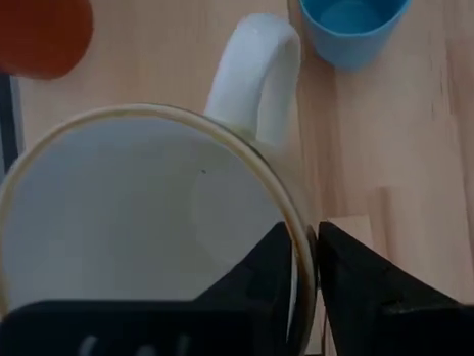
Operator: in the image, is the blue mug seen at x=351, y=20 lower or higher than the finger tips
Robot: higher
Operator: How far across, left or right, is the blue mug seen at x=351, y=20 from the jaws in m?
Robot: right: 0.060 meters
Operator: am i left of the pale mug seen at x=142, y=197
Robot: nope
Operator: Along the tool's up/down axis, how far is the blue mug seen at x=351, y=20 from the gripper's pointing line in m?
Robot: up: 0.095 meters
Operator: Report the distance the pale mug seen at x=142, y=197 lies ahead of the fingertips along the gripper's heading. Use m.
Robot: 0.024 meters
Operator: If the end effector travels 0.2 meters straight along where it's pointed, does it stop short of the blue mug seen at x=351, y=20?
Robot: yep
